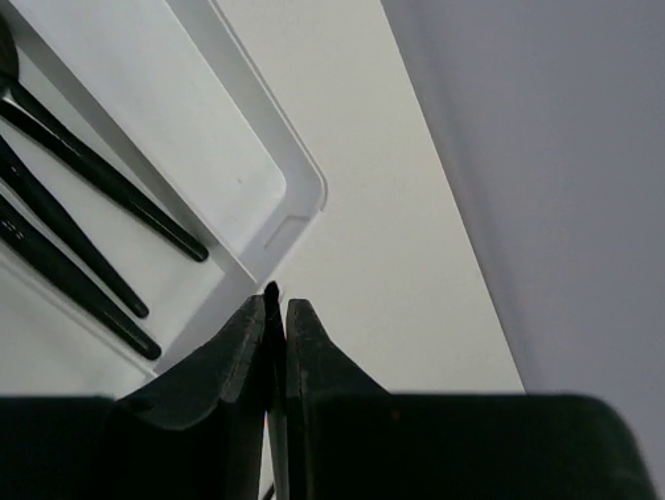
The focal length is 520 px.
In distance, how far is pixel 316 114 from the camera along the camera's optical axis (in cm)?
38.3

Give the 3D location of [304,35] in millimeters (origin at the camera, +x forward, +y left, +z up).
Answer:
(361, 20, 151)

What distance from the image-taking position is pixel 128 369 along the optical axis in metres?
0.295

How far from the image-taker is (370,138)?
0.435 m

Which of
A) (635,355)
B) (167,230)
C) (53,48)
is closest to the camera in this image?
(53,48)

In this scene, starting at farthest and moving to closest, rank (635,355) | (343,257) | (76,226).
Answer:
(635,355) > (343,257) > (76,226)

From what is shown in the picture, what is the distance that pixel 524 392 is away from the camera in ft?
2.770

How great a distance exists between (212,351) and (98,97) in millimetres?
181

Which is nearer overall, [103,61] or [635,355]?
[103,61]

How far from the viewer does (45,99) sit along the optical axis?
0.235 m

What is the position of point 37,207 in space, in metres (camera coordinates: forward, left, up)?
(0.236, 0.140, 0.020)

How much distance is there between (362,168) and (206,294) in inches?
6.99

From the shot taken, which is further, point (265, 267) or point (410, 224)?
point (410, 224)

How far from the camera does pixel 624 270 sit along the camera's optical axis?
55.1 cm

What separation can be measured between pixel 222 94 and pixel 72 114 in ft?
0.314

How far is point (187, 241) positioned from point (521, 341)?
0.621m

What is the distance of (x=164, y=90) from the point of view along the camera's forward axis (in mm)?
284

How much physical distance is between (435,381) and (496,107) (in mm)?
301

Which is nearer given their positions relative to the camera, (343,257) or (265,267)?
(265,267)

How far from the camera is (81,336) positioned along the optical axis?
0.887 feet

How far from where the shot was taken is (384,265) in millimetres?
478

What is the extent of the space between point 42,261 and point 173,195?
0.073 metres

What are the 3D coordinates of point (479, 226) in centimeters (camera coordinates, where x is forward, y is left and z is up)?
(63.0, -17.5, 2.8)
